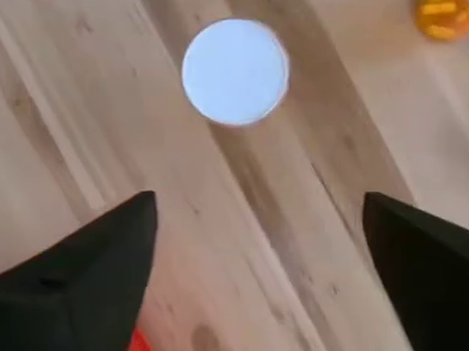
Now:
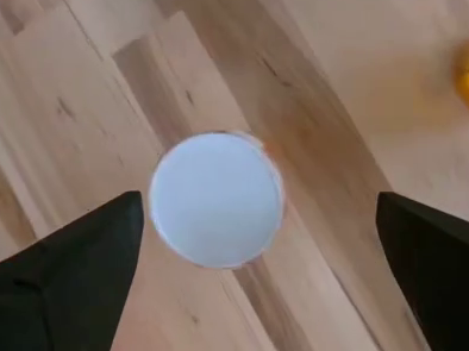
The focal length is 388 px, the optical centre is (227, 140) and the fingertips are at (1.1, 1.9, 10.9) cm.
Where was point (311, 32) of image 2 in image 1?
out of view
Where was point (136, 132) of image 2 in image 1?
[150, 48]
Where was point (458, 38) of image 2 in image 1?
out of view
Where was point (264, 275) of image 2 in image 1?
[255, 166]
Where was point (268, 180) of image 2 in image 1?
[278, 58]
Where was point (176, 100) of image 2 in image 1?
[186, 22]
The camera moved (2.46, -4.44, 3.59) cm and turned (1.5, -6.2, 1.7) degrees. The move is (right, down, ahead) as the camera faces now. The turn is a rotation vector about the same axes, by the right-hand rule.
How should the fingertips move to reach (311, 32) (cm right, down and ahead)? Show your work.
Same point in image 1: out of view, so can't triangulate
Estimated depth ≈ 18.5 cm
Right of the camera = (x - centre x) * depth / focal length = (311 - 227) * 18.5 / 388 = 4.0 cm
Down from the camera = (y - centre y) * depth / focal length = (32 - 140) * 18.5 / 388 = -5.1 cm
From the fingertips = (right, down, depth) - fingertips = (4.0, -5.1, 18.5) - (1.1, 1.9, 10.9) = (2.9, -7.0, 7.6) cm
Is that point where the fingertips would close? no
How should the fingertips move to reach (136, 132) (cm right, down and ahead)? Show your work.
Same point in image 1: (150, 48)
Lens distortion: small
Without the rotation = (150, 48) rotated by (-1.5, 6.2, -1.7) degrees = (191, 62)
Disparity in y = 62 - 132 = -70 px
Pixels from centre = 62 - 140 = -78 px
Depth = (focal length * move down - pixels from centre * move ahead) / disparity = (388 * (-4.44) - (-78) * 3.59) / (-70) = (-1722.72 - (-280.02)) / (-70) = -1442.7 / (-70) = 20.6 cm
Right of the camera = (x - centre x) * depth / focal length = (136 - 227) * 20.6 / 388 = -4.8 cm
Down from the camera = (y - centre y) * depth / focal length = (132 - 140) * 20.6 / 388 = -0.4 cm
From the fingertips = (right, down, depth) - fingertips = (-4.8, -0.4, 20.6) - (1.1, 1.9, 10.9) = (-5.9, -2.3, 9.7) cm
Is that point where the fingertips would close? no
